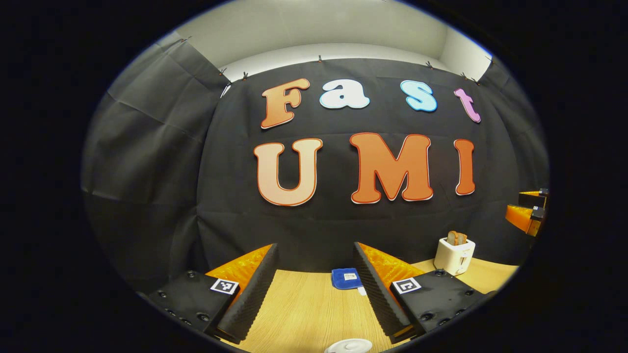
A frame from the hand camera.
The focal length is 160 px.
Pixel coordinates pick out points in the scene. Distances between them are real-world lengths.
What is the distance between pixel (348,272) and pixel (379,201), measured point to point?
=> 38.2 cm.
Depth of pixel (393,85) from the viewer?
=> 62.9 cm.
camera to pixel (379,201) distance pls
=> 57.6 cm.
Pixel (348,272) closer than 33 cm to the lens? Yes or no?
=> No.
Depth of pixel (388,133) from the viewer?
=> 58.8 cm.
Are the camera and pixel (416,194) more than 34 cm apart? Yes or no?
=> Yes.
